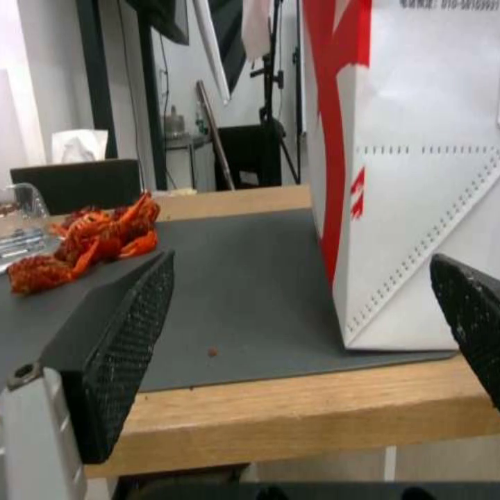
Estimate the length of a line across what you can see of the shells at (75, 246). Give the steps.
Real span ≈ 22.4 cm
Edges: (7, 272), (158, 215)
Apparent span = √((158 − 7)² + (272 − 215)²) = 161 px
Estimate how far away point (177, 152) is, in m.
1.851
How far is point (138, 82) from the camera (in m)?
1.263
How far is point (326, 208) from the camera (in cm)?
25.9
